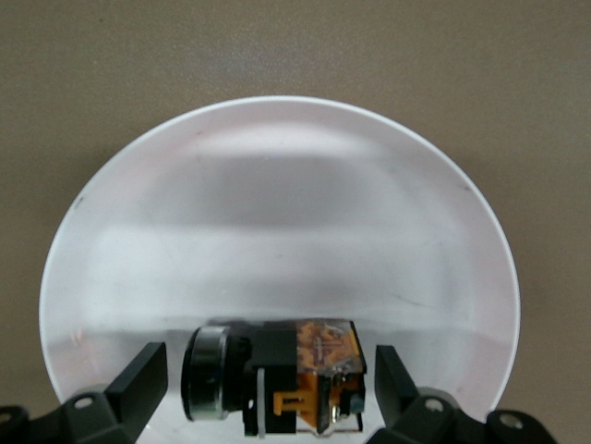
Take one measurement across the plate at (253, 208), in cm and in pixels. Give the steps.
Real size ≈ 17.1 cm
Edges: (44, 269), (514, 269)
Size in pixels = 514 - 44 = 470 px
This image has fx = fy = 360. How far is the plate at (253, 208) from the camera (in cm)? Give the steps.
Depth = focal length × real size / size in pixels = 360 × 17.1 / 470 = 13.1 cm
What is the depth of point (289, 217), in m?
0.143
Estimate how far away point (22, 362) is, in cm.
15.6
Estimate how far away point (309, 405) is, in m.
0.125
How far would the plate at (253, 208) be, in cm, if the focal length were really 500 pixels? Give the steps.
Depth = focal length × real size / size in pixels = 500 × 17.1 / 470 = 18.2 cm
